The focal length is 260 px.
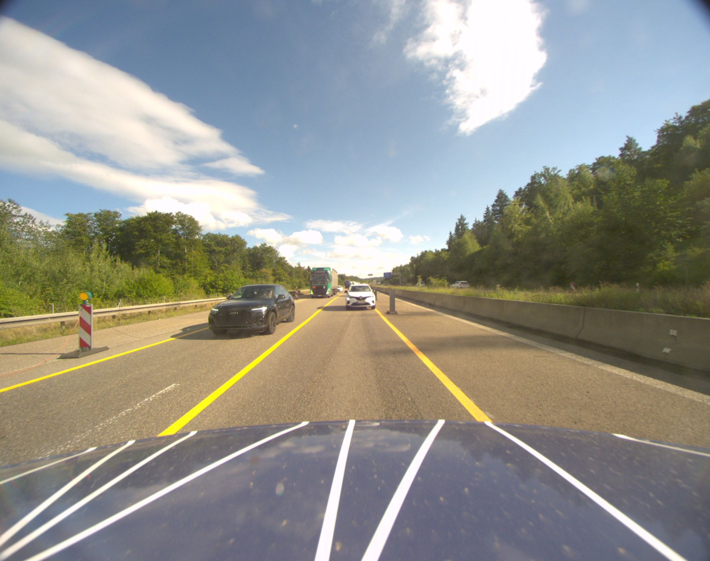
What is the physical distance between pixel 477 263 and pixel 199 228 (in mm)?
78071

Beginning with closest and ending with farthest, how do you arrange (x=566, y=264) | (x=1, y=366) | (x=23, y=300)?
(x=1, y=366) < (x=23, y=300) < (x=566, y=264)

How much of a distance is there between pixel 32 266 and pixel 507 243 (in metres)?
58.2

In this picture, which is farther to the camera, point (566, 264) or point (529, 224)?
point (529, 224)

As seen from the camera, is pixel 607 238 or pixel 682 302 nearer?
pixel 682 302

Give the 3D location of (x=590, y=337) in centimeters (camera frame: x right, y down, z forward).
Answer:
(547, 134, 615)

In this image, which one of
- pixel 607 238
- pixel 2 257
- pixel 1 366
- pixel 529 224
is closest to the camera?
pixel 1 366

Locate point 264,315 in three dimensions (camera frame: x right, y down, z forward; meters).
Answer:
(-2.86, 1.11, 8.21)

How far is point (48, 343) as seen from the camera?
829cm

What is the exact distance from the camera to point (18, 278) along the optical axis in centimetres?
2236

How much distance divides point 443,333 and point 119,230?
9761cm

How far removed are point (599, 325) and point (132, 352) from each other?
37.8ft

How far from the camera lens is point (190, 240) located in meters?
77.2

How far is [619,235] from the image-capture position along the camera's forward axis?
2866 centimetres

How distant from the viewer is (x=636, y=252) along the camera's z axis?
27.1 metres

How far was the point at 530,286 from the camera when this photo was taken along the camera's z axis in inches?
1624

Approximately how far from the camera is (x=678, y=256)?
80.9ft

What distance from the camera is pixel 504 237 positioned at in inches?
1848

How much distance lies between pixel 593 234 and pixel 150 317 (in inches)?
1815

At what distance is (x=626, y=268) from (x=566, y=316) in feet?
105

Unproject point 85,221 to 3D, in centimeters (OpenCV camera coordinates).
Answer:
(-7271, -1559, 7080)

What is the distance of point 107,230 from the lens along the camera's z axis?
7452cm

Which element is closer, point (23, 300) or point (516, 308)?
point (516, 308)
